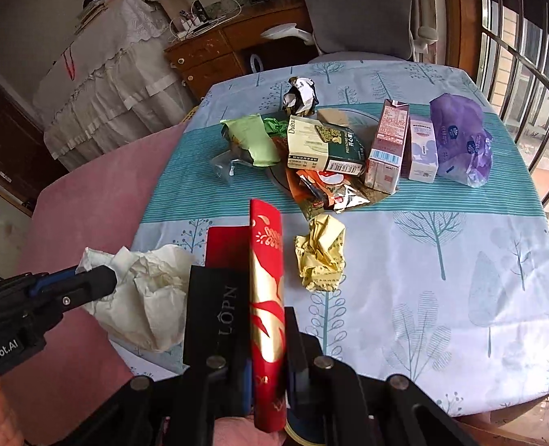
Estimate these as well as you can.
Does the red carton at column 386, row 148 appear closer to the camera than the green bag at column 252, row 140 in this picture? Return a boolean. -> True
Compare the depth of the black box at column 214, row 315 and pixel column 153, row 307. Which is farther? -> Pixel column 153, row 307.
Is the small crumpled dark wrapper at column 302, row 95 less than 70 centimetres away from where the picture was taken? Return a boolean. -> True
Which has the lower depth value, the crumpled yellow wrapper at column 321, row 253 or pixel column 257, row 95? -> The crumpled yellow wrapper at column 321, row 253.
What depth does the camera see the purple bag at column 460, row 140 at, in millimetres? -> Approx. 251 millimetres.
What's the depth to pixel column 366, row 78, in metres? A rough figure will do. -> Approx. 0.43 metres.
